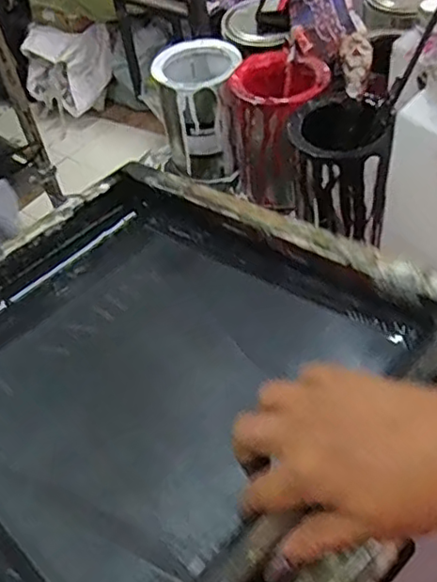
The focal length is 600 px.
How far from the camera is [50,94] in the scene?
2583 millimetres

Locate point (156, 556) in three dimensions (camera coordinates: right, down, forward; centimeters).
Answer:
(-4.3, 18.3, 40.8)

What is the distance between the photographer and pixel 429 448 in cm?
28.3

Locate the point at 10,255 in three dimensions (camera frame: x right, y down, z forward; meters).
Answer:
(-0.242, -0.041, 0.712)

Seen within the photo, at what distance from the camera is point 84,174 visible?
8.511 feet

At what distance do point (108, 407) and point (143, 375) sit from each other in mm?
43

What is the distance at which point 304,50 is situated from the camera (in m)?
0.74

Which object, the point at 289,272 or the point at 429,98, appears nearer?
the point at 429,98

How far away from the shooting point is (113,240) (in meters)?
0.78

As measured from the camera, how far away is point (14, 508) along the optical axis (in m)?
0.47

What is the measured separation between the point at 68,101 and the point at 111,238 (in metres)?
1.98

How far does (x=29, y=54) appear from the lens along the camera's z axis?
255.1 cm

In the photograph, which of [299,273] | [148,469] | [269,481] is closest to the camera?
[269,481]

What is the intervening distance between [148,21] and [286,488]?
7.486 feet

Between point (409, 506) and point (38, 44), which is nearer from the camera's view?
point (409, 506)

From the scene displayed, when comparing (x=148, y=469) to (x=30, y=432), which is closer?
(x=148, y=469)

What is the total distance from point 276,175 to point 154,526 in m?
0.44

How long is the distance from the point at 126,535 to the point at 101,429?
0.11m

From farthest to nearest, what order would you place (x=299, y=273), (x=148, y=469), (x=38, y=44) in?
(x=38, y=44) → (x=299, y=273) → (x=148, y=469)

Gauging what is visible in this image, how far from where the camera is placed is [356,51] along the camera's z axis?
60.5 cm

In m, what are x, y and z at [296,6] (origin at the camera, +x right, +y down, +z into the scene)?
(0.095, -0.343, 0.740)

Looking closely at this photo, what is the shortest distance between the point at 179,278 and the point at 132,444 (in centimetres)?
20.3

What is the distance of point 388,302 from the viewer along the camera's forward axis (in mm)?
511
